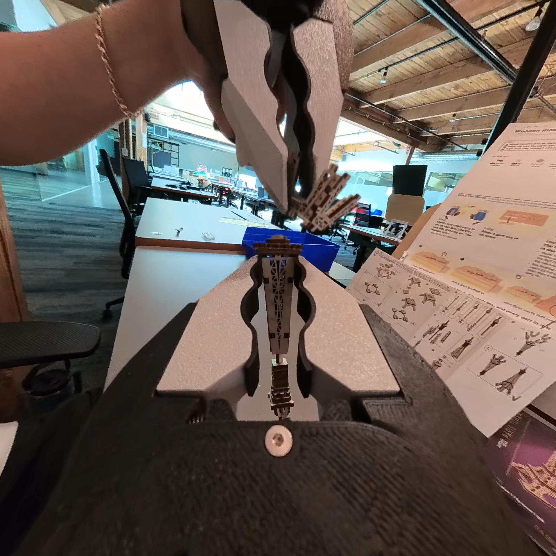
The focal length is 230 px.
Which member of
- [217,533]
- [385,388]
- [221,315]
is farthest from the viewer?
[221,315]

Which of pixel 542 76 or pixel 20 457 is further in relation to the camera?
pixel 542 76

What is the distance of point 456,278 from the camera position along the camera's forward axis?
44.9cm

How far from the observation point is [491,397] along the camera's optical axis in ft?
1.02

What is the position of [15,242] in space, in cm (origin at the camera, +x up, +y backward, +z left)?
(35.1, -239.3, 266.9)

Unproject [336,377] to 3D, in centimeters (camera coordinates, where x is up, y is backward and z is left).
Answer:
(-2.8, -6.7, -1.7)

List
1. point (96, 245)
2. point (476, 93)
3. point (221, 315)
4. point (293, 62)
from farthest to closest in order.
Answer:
point (476, 93) > point (96, 245) > point (293, 62) > point (221, 315)

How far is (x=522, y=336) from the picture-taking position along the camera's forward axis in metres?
0.34

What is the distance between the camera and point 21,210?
344.7 centimetres

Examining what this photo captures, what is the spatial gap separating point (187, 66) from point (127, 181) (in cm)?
344.1

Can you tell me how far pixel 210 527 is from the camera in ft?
0.13

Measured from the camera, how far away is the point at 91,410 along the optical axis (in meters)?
0.29

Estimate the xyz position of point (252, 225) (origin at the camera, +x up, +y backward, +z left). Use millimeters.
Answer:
(309, -1395, 150)

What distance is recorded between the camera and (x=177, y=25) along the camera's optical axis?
18.3 centimetres

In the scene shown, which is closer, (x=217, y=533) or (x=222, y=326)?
(x=217, y=533)

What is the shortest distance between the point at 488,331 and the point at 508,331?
0.073 ft

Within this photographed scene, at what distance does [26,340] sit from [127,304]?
0.13 m

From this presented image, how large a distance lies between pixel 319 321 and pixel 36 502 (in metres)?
0.32

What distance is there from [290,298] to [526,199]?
1.824 ft

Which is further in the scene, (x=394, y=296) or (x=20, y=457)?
(x=394, y=296)

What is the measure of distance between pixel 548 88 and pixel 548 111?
3.584 ft

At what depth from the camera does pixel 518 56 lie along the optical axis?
3254 millimetres

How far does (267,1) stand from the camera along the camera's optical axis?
121mm
